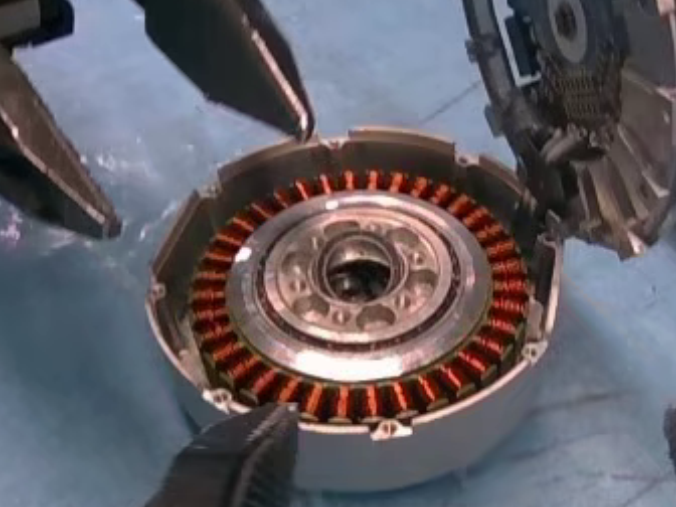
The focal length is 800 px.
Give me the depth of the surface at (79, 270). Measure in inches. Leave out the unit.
8.9
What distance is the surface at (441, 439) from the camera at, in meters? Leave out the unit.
0.157
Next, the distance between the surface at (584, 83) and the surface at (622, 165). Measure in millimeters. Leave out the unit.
19
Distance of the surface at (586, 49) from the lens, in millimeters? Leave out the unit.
152
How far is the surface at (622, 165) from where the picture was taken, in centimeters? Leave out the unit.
15.3
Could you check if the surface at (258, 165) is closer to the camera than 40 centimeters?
Yes.
